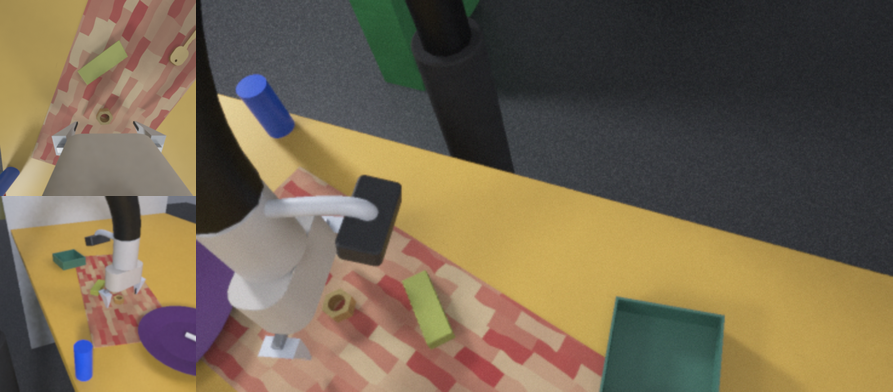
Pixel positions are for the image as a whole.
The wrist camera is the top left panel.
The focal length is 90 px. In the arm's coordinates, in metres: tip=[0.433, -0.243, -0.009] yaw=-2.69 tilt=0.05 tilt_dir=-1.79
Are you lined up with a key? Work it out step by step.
Key: at (181, 51)
Going straight down, the gripper lands at: (104, 119)
Error right in the picture ≈ 0.115 m
Error up in the picture ≈ 0.114 m
Picture right, in the arm's axes = (cos(yaw), sin(yaw)) = (cos(-2.69), sin(-2.69)) = (-0.900, -0.436)
Picture up, in the arm's axes = (-sin(yaw), cos(yaw)) = (0.436, -0.900)
Move = error right * picture right + error up * picture up = 0.115 * (-0.900, -0.436) + 0.114 * (0.436, -0.900) = (-0.054, -0.153) m
Target = tip + move = (0.433, -0.243) + (-0.054, -0.153) = (0.379, -0.396) m
Length of the move = sqrt((-0.054)^2 + (-0.153)^2) = 0.162 m
Lined up (within 0.02 m)? 0.162 >= 0.02, so no
